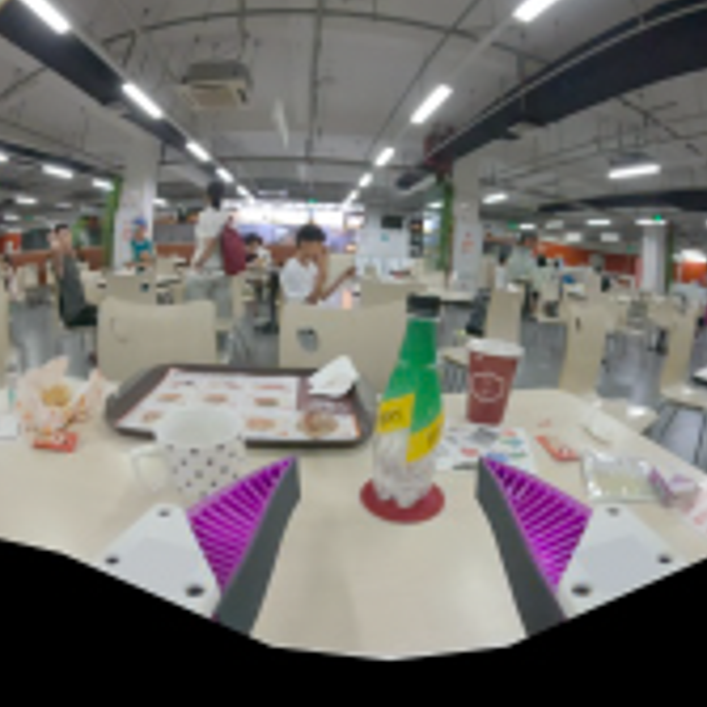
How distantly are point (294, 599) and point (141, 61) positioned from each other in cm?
542.1

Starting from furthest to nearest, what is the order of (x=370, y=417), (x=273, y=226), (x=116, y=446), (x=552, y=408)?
(x=273, y=226), (x=552, y=408), (x=370, y=417), (x=116, y=446)

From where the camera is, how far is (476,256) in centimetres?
700.6

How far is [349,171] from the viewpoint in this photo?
7460 mm

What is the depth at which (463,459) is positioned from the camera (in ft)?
1.598

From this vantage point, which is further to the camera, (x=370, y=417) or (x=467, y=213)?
(x=467, y=213)

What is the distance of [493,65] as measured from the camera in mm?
3249

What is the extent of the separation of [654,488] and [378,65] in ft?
16.498

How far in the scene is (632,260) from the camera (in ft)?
22.464

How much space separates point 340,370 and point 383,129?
21.021 feet

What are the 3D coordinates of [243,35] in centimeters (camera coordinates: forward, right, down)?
(288.2, -141.5, -356.4)

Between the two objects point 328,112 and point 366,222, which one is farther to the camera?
point 366,222

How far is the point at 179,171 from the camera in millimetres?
6092

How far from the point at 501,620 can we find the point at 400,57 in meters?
4.926

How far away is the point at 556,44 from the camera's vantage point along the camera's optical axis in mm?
2424

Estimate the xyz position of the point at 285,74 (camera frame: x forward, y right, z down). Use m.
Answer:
(3.896, -1.043, -3.734)

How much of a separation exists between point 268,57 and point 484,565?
518.1 centimetres

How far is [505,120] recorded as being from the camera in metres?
3.911

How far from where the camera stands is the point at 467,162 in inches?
254.05

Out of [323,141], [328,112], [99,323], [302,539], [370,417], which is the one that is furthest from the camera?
[323,141]

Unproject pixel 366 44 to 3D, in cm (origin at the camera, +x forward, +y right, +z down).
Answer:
(313.3, 3.6, -352.1)

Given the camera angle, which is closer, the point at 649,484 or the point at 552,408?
the point at 649,484

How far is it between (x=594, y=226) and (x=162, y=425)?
31.096ft
